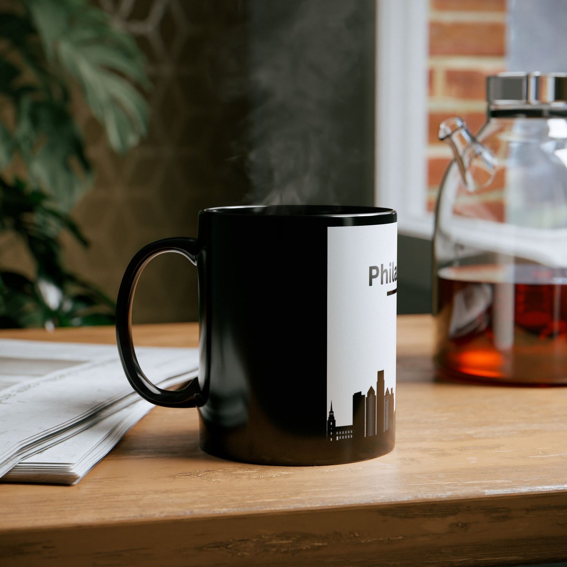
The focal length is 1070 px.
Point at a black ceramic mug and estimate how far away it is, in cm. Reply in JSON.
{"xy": [286, 332], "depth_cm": 40.2}
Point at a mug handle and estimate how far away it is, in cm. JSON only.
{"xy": [126, 326], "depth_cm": 42.7}
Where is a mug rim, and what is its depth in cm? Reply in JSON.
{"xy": [301, 210], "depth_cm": 46.4}
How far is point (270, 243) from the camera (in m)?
0.403
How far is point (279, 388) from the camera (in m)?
0.403
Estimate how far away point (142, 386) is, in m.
0.427
